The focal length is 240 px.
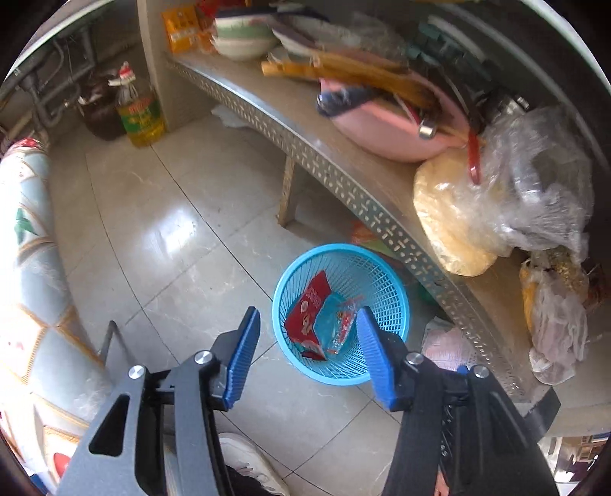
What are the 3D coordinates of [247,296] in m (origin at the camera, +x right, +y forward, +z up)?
(-0.148, 0.587, -0.101)

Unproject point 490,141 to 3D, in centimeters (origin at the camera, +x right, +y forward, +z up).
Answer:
(20.6, 17.7, 12.9)

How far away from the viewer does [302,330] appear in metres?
0.521

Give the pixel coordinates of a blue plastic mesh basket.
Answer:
(386, 282)

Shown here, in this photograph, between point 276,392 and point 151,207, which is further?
point 151,207

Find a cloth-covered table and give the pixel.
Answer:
(27,275)

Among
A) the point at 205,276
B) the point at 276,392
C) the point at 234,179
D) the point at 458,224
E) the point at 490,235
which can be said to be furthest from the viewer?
the point at 234,179

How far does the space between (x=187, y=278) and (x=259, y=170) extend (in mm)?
410

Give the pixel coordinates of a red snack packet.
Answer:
(307, 311)

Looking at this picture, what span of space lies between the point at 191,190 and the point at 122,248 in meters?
0.292

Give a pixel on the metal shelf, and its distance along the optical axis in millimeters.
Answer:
[344,179], 315 millimeters

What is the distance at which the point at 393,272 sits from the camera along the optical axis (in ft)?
1.400

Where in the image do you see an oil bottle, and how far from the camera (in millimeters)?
[139,115], 562 millimeters

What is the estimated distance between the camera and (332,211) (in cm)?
71.7

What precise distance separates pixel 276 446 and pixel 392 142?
68.8cm

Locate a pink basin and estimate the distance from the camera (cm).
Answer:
[386, 130], 24.9 cm

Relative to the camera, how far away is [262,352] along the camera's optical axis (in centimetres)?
54.2

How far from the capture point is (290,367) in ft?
1.769

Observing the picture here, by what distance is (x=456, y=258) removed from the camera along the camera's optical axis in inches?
10.47

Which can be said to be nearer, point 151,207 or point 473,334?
point 473,334

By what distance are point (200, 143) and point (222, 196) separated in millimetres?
278

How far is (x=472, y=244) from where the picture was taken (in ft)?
0.813

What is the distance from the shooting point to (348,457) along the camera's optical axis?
1.528 feet
